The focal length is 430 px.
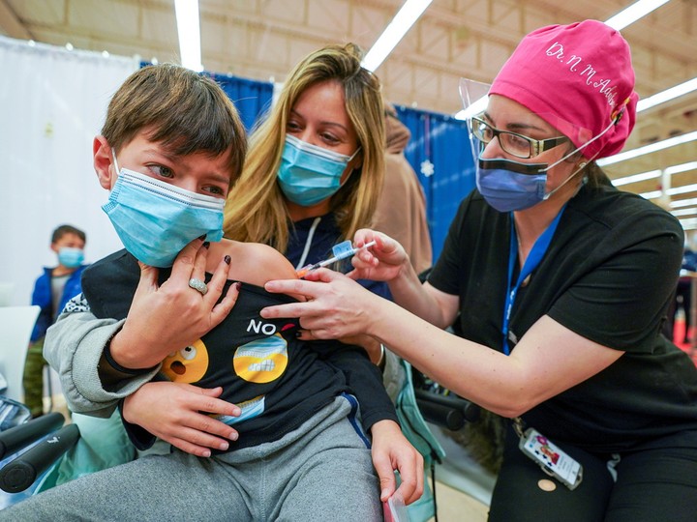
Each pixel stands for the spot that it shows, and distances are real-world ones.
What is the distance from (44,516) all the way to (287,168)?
0.99m

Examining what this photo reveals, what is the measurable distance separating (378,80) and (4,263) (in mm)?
3524

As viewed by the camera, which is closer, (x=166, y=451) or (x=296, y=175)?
(x=166, y=451)

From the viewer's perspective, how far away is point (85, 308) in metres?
1.06

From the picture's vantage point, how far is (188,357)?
0.96 m

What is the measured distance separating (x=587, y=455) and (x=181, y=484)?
43.3 inches

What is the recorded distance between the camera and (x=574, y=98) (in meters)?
1.09

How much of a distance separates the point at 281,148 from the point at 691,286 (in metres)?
7.01

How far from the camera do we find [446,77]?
9.84 meters

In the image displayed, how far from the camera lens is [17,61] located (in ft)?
11.4

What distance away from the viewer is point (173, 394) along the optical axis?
2.91 ft

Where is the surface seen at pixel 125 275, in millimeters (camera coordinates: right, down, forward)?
(-520, 33, 1007)

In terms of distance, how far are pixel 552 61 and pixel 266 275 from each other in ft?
2.97

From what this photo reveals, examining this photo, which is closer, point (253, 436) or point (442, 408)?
point (253, 436)

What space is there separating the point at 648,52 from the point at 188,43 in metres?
8.26

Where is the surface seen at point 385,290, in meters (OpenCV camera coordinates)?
(0.13, 0.10, 1.47)

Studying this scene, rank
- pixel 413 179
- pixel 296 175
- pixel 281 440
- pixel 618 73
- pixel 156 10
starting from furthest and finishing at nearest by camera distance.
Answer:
1. pixel 156 10
2. pixel 413 179
3. pixel 296 175
4. pixel 618 73
5. pixel 281 440

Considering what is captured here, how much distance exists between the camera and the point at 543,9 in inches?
293

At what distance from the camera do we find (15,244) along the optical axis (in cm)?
346

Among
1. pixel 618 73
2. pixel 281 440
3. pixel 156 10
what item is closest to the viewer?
pixel 281 440

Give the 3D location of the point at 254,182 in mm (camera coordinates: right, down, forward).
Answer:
(-300, -251, 1376)

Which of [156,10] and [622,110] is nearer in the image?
[622,110]

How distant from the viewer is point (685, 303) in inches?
276
